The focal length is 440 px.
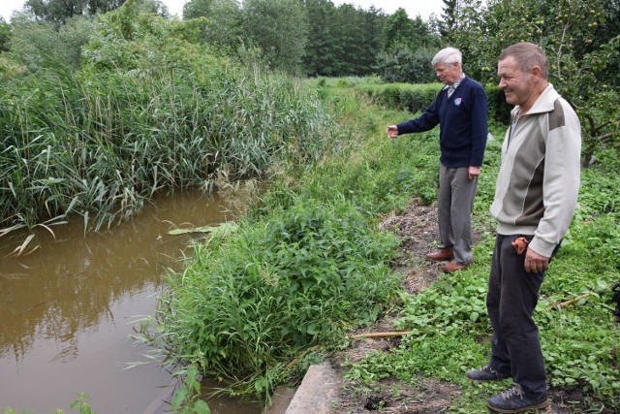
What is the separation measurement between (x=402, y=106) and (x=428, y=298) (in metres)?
12.8

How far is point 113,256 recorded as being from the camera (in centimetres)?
557

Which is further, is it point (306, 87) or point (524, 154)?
point (306, 87)

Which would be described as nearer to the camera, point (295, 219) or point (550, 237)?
point (550, 237)

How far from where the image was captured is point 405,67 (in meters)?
26.1

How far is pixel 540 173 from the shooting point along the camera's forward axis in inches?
78.2

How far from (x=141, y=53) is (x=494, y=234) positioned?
7.79 metres

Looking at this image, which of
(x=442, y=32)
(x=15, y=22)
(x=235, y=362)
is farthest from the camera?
(x=442, y=32)

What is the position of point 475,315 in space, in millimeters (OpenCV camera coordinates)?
(1119, 735, 3008)

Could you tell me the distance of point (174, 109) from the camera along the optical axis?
23.7 feet

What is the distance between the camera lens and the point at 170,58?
9070 mm

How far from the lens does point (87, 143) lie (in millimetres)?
6359

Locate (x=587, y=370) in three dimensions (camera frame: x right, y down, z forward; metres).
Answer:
(1.51, 0.89, 2.42)

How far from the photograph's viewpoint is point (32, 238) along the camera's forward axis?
18.6 feet

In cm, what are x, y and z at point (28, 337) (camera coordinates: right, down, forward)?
(-254, 118, 401)

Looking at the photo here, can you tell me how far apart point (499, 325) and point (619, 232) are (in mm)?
2336

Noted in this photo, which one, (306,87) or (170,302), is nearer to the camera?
(170,302)

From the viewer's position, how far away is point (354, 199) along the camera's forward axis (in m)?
5.53

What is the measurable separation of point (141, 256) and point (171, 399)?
273 centimetres

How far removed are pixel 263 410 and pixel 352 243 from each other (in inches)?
63.1

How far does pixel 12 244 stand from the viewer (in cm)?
561

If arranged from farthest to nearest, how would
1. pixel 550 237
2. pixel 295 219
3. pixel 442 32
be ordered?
1. pixel 442 32
2. pixel 295 219
3. pixel 550 237

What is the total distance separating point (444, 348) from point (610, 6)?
24.5 ft
